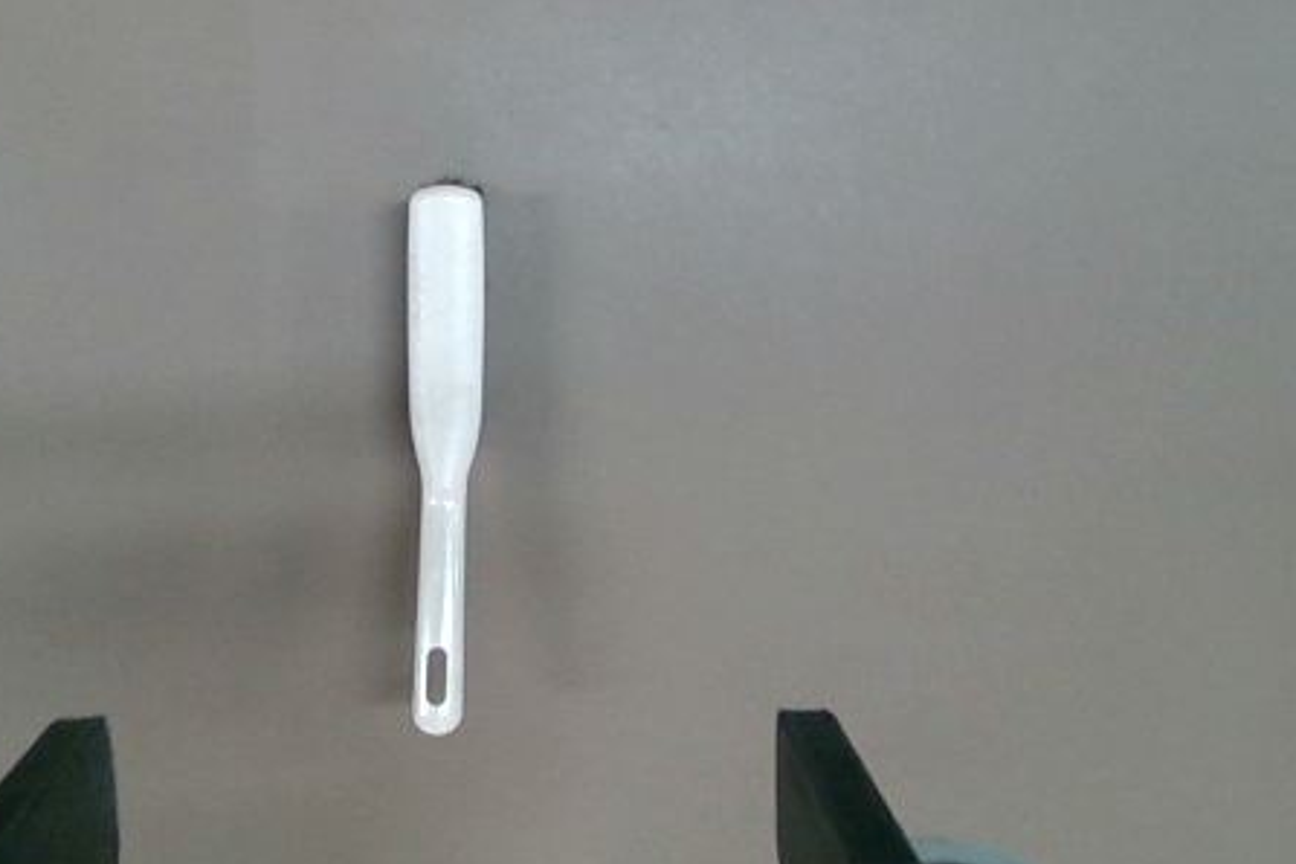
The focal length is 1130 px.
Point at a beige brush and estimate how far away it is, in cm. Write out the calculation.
Location: (445, 407)
Edge pixels: (446, 184), (446, 734)
Size in the image = 734 − 184 = 550 px
Physical size ≈ 28.8 cm
Distance from the camera = focal length × physical size / size in the image = 1130 × 28.8 / 550 = 59.2 cm
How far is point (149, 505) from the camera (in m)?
0.634
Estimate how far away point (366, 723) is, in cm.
64.7
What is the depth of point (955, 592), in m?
0.646
